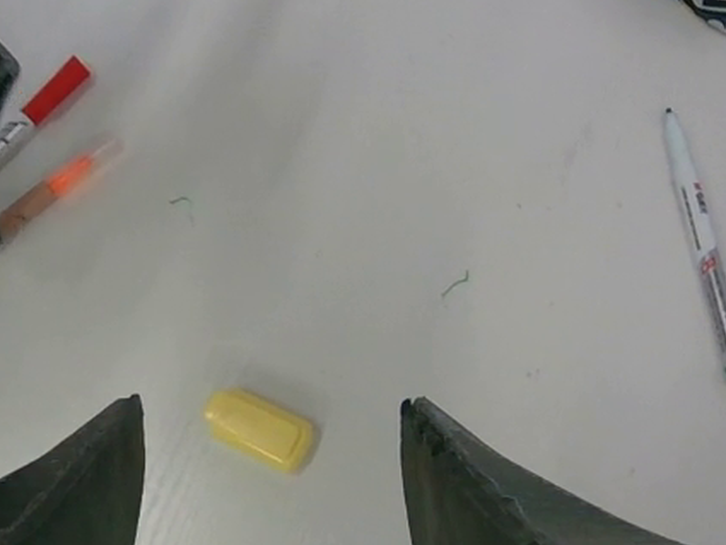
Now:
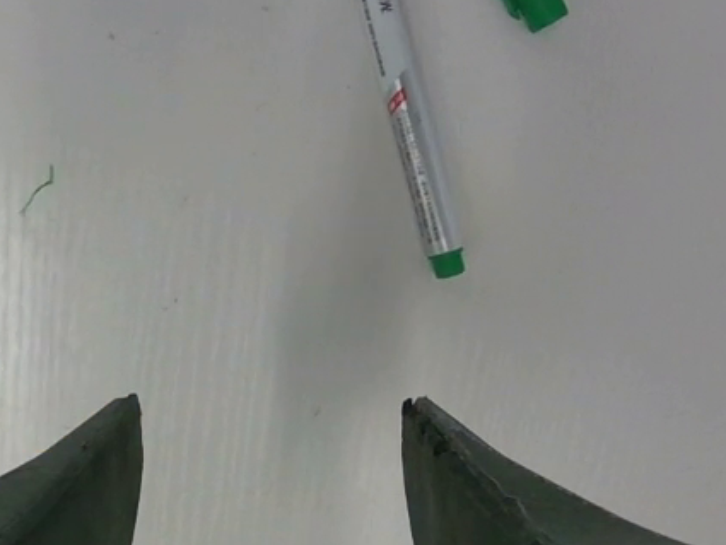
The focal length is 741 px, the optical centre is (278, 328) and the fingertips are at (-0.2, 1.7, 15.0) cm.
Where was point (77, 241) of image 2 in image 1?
[475, 321]
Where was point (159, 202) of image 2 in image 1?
[535, 305]
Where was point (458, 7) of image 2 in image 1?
out of view
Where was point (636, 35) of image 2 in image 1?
out of view
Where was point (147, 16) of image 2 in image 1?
[543, 198]
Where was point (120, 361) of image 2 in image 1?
[492, 408]
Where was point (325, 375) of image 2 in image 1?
[643, 444]
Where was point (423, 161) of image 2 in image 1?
out of view
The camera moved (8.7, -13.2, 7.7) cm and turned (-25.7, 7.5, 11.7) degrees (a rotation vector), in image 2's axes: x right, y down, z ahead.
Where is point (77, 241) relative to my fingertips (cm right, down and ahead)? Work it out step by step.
Match in image 1: (475, 321)
Lens distortion: small
With the camera's turn undone = (475, 321) rotated by (25.7, -7.5, -11.7) degrees = (348, -66)
Disparity in y = -66 - 241 = -307 px
Pixels from centre = -66 - 328 = -394 px
Depth = (focal length * move down - pixels from centre * move ahead) / disparity = (741 * (-13.2) - (-394) * 7.7) / (-307) = (-9781.2 - (-3033.8)) / (-307) = -6747.4 / (-307) = 22.0 cm
Right of the camera = (x - centre x) * depth / focal length = (77 - 278) * 22.0 / 741 = -6.0 cm
Down from the camera = (y - centre y) * depth / focal length = (241 - 328) * 22.0 / 741 = -2.6 cm
Offset = (right, down, depth) - fingertips = (-6.0, -2.6, 22.0) - (-0.2, 1.7, 15.0) = (-5.8, -4.3, 7.0) cm
Between the fingers? no
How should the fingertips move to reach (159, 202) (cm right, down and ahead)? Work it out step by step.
Match in image 1: (535, 305)
Lens distortion: small
With the camera's turn undone = (535, 305) rotated by (25.7, -7.5, -11.7) degrees = (410, -98)
Disparity in y = -98 - 202 = -300 px
Pixels from centre = -98 - 328 = -426 px
Depth = (focal length * move down - pixels from centre * move ahead) / disparity = (741 * (-13.2) - (-426) * 7.7) / (-300) = (-9781.2 - (-3280.2)) / (-300) = -6501 / (-300) = 21.7 cm
Right of the camera = (x - centre x) * depth / focal length = (159 - 278) * 21.7 / 741 = -3.5 cm
Down from the camera = (y - centre y) * depth / focal length = (202 - 328) * 21.7 / 741 = -3.7 cm
Offset = (right, down, depth) - fingertips = (-3.5, -3.7, 21.7) - (-0.2, 1.7, 15.0) = (-3.3, -5.4, 6.7) cm
Between the fingers? no
